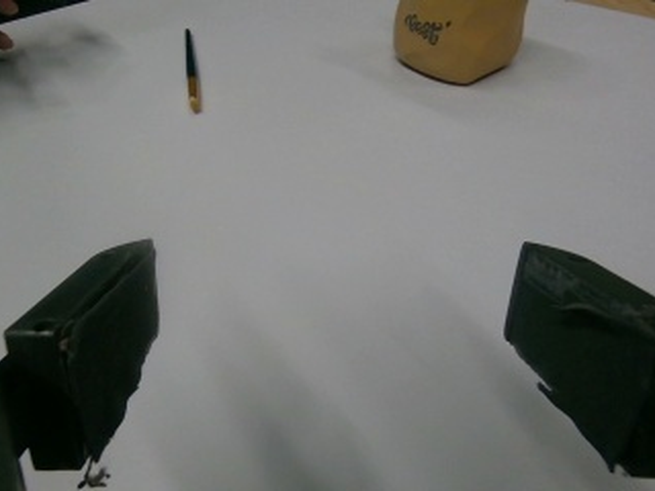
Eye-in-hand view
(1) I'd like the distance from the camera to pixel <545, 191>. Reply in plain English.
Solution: The picture puts pixel <545, 191> at a depth of 22.7 cm.
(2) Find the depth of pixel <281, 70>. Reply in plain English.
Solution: The scene depth at pixel <281, 70> is 33.9 cm.
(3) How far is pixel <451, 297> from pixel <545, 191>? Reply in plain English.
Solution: Between pixel <451, 297> and pixel <545, 191>, the distance is 8.5 cm.
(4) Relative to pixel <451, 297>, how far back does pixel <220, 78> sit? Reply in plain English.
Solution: From the viewpoint, pixel <220, 78> is farther than pixel <451, 297> by approximately 15.0 cm.
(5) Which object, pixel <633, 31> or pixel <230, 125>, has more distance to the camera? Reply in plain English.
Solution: Between pixel <633, 31> and pixel <230, 125>, the greater distance from the camera belongs to pixel <633, 31>.
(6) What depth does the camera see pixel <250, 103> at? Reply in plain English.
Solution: The depth of pixel <250, 103> is 30.6 cm.
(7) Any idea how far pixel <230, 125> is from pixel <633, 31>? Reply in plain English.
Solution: distance from pixel <230, 125> to pixel <633, 31> is roughly 30.4 cm
